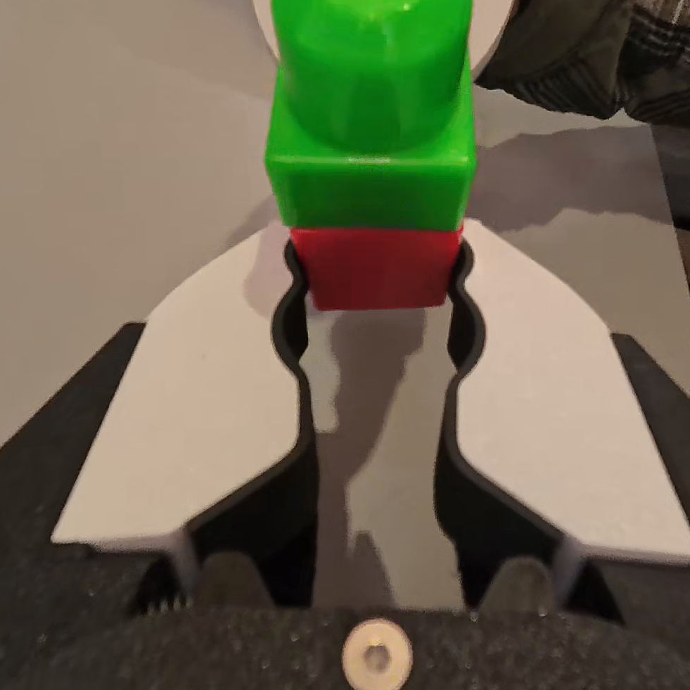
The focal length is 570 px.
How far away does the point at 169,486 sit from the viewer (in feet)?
0.236

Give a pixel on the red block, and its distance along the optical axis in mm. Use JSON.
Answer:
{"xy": [375, 267], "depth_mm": 112}

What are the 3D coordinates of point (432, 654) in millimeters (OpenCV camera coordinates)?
(8, 26, 54)

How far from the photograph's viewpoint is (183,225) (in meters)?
0.293

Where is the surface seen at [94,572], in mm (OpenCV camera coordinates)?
(-26, 23, 65)

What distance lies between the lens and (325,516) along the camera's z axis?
238 millimetres

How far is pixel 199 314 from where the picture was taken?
0.096 meters

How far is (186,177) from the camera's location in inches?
12.18

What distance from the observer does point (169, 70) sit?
1.149 ft

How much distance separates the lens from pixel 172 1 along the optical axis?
386mm

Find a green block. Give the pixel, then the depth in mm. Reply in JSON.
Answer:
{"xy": [369, 149], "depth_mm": 79}

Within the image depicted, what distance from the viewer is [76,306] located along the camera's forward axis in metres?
0.262
